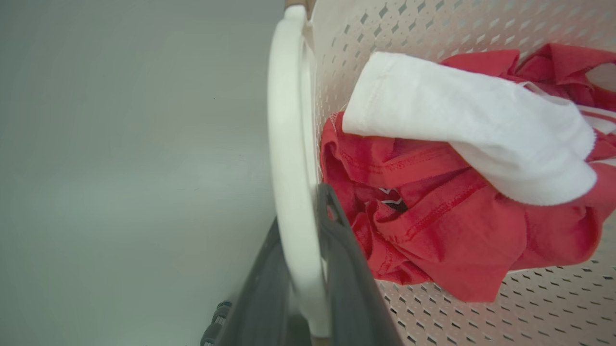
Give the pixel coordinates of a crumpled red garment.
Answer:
(457, 240)

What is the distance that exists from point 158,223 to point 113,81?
0.22 meters

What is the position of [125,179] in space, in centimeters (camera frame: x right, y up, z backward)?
(-27.7, 0.6, -34.7)

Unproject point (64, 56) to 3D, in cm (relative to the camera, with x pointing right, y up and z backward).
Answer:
(-35.3, 18.4, -31.5)

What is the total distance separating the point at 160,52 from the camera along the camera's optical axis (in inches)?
13.22

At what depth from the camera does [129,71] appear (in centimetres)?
33.1

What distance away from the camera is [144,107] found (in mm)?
337

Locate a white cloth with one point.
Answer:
(471, 120)

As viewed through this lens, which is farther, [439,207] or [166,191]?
[166,191]

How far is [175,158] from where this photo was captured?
0.35 meters

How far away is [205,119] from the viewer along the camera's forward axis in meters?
0.35

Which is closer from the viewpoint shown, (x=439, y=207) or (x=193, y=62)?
(x=439, y=207)

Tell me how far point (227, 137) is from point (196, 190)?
9.7cm

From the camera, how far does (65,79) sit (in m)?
0.32

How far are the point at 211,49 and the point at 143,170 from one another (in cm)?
21.0

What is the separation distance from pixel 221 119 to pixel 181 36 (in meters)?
0.14

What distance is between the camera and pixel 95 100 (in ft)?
1.07

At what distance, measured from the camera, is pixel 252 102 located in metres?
0.37

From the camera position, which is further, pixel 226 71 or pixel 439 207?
pixel 226 71
